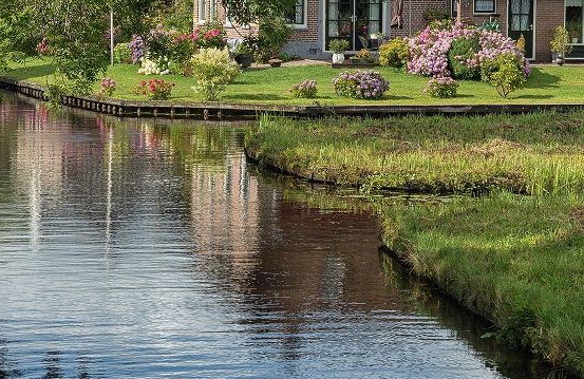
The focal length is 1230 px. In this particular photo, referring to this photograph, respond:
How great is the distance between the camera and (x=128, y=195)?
2174cm

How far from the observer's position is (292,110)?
33.3 metres

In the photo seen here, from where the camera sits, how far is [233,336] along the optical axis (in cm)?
1252

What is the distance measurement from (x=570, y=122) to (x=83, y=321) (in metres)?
15.5

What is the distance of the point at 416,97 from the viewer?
3661 cm

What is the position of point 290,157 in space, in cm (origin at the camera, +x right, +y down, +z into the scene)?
(-2, -62, 2401)

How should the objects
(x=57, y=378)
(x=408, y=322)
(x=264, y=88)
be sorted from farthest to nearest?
(x=264, y=88) → (x=408, y=322) → (x=57, y=378)

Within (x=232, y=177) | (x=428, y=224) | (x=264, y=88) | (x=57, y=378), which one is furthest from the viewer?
(x=264, y=88)

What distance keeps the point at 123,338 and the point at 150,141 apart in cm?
1733

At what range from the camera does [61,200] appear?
2124 cm

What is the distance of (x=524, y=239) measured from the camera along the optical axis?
14638mm

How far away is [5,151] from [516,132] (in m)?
11.4

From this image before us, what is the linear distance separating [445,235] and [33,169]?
12.0m

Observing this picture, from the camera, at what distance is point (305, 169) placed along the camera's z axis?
23259mm

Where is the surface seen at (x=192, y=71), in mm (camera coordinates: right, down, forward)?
(-3138, -3740, 38936)

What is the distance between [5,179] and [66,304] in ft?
33.7

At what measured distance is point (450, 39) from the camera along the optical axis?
40250mm

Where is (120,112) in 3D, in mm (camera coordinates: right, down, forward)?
(-5069, -2288, 36615)

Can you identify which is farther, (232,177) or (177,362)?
(232,177)

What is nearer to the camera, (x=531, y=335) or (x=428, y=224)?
(x=531, y=335)

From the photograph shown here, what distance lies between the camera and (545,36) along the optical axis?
153ft

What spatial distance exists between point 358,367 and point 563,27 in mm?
36516

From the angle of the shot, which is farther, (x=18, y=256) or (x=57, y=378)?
(x=18, y=256)
